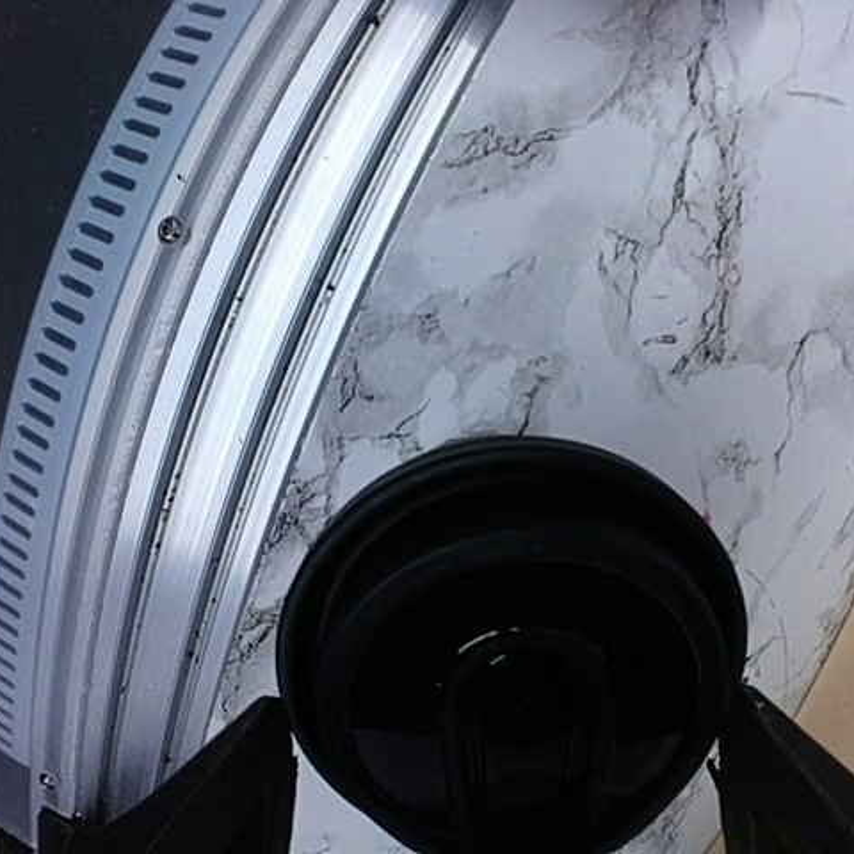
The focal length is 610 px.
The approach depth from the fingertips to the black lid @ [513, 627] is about 0.006 metres.
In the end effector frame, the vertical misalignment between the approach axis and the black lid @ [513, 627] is 0.021 metres up.
